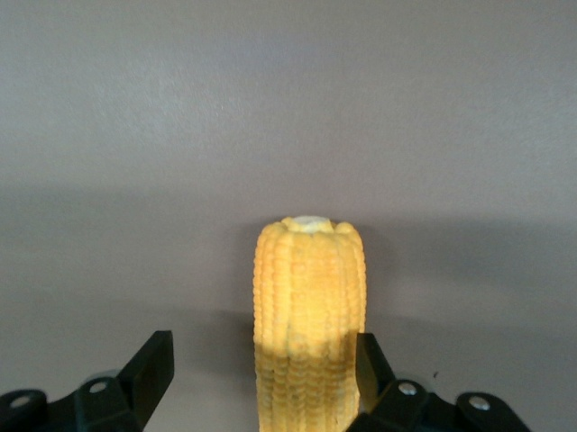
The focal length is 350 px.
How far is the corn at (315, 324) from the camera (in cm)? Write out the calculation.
Real size ~ 4.8 cm
Opposite edges: (254, 324), (363, 324)
Size in the image = 363 - 254 = 109 px
Distance = focal length * real size / size in the image = 350 * 4.8 / 109 = 15.4 cm
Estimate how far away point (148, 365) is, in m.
0.125
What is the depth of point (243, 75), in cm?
17.5
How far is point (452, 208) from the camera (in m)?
0.176
